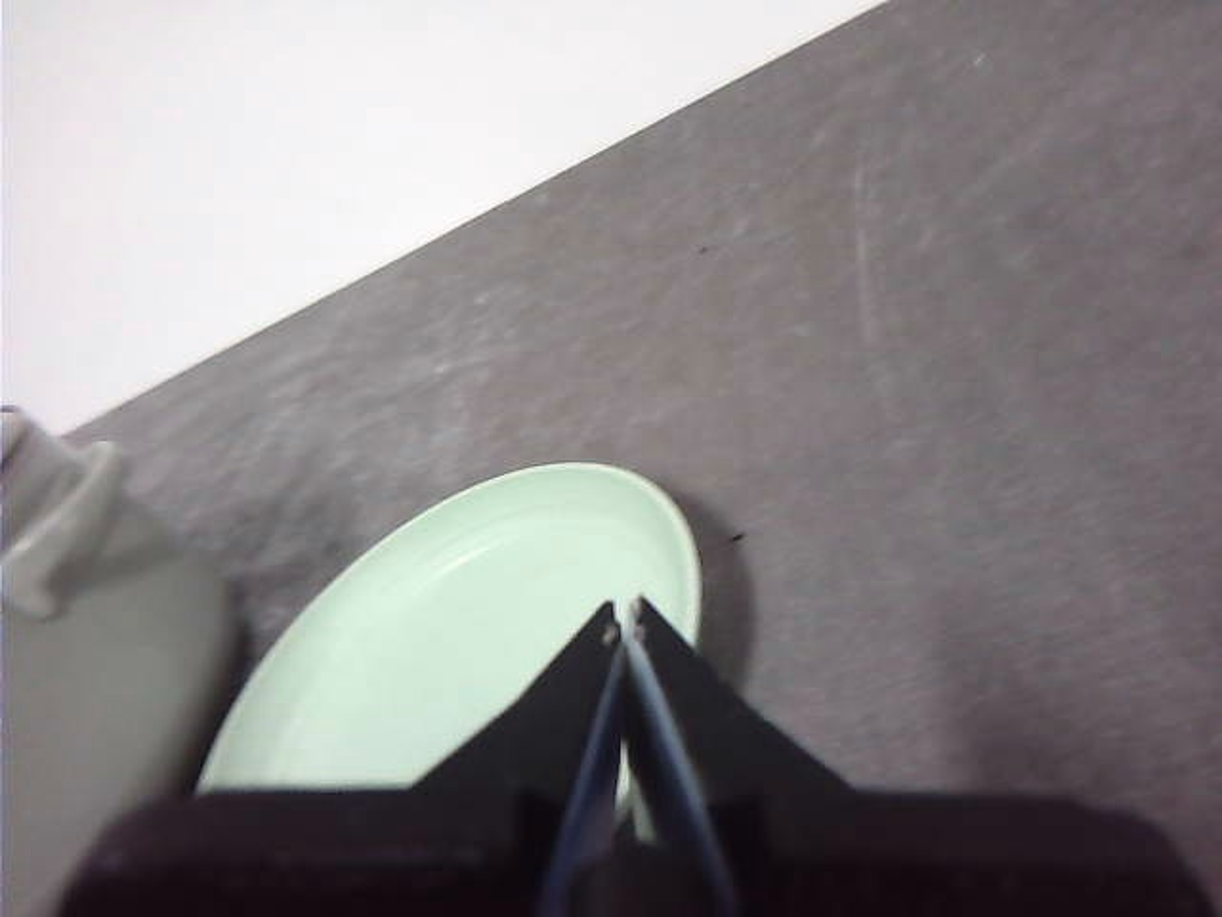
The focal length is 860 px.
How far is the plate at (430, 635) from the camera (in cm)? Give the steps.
True size ≈ 19.9 cm
Edges: (211, 751), (680, 515)
Apparent size = √((680 - 211)² + (751 - 515)²) = 525 px
Depth = focal length · true size / apparent size = 860 · 19.9 / 525 = 32.6 cm
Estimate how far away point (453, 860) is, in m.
0.05
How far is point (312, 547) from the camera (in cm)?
46.9
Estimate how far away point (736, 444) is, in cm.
35.5
